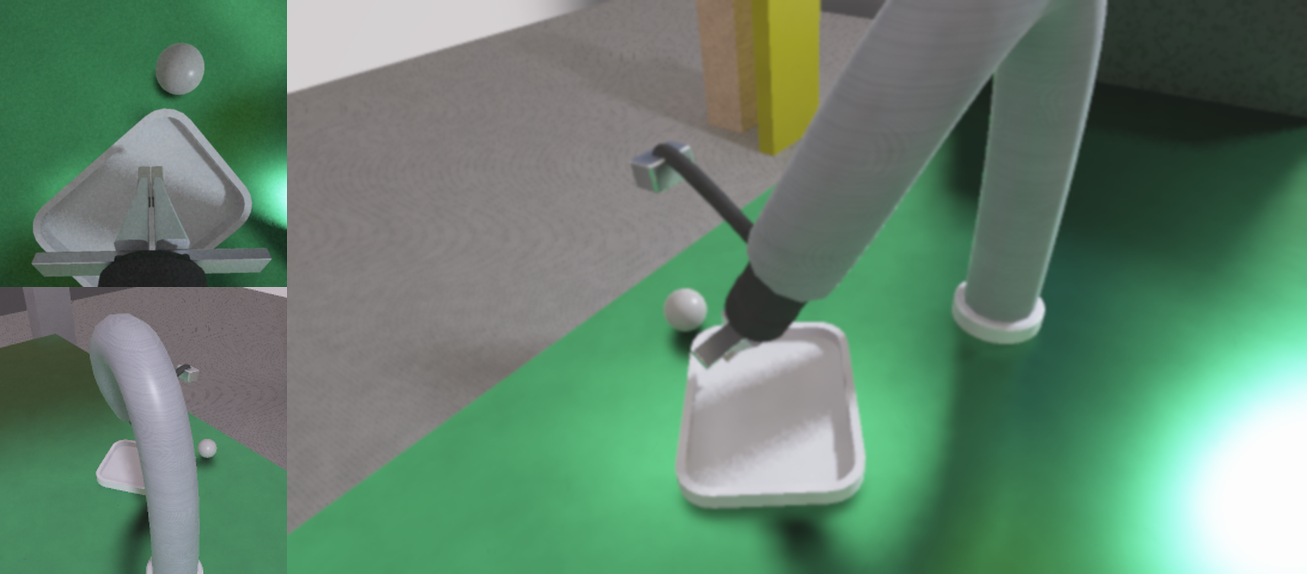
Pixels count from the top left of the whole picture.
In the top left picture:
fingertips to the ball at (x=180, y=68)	3.5 inches.
